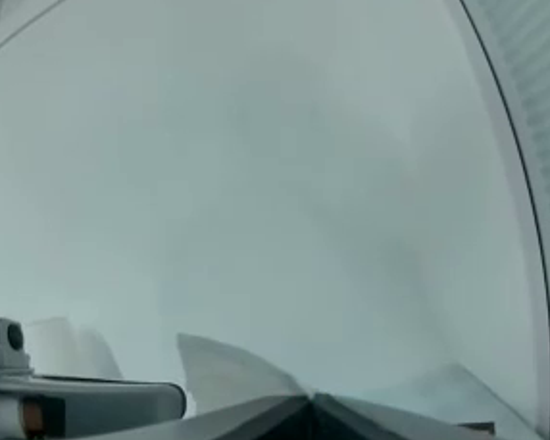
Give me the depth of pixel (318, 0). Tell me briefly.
It's 662 millimeters away.

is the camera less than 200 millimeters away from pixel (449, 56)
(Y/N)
N.

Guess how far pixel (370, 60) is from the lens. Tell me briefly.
638 millimeters, roughly.

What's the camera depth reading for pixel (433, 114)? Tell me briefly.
Close to 484 millimeters.

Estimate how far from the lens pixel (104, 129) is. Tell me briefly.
Close to 711 millimeters.

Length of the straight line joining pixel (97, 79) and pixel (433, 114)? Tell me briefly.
Straight line: 847 millimeters.

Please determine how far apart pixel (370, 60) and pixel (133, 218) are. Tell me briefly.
My estimate is 681 millimeters.

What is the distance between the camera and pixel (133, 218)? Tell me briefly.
It's roughly 682 millimeters from the lens.

